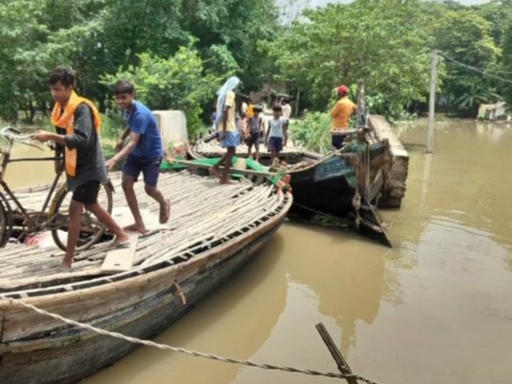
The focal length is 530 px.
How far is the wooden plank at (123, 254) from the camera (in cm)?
365.8
